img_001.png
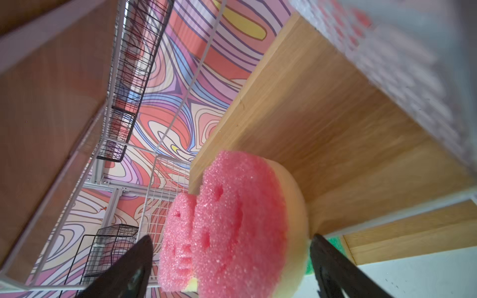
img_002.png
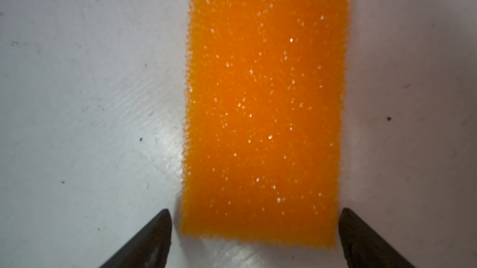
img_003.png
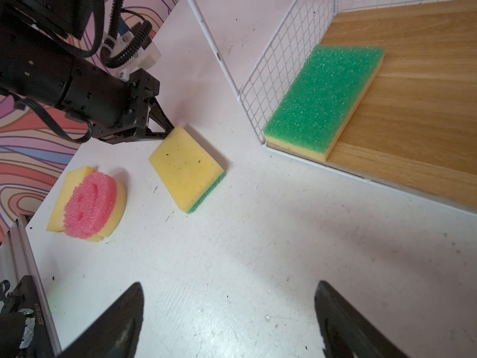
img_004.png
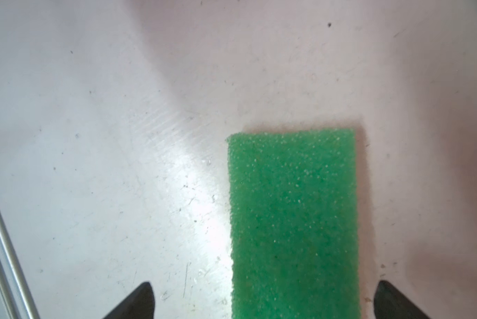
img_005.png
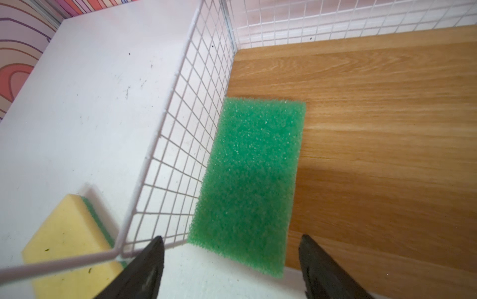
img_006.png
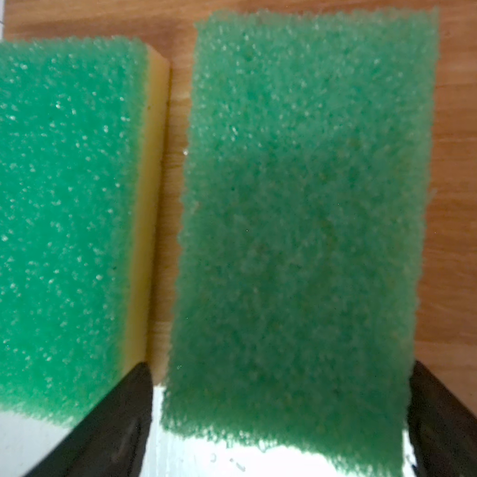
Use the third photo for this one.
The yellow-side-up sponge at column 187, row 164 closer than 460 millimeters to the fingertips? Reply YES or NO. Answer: YES.
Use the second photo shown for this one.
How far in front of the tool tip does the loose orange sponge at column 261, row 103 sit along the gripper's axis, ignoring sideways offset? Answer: About 27 millimeters, forward only.
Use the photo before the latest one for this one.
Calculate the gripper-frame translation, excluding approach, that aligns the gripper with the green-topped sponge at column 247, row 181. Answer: The offset is 12 millimeters to the right and 14 millimeters up.
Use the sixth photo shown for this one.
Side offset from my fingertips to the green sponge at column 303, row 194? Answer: It's 7 millimeters to the right.
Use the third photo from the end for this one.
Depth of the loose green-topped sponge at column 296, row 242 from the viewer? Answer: 139 millimeters.
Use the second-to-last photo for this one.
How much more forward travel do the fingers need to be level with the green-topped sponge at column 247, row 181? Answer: Looks like 37 millimeters.
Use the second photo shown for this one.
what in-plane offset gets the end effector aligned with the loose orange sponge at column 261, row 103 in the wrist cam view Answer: 3 millimeters to the right and 49 millimeters up should do it.
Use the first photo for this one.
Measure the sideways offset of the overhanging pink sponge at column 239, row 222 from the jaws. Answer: Something like 5 millimeters to the right.
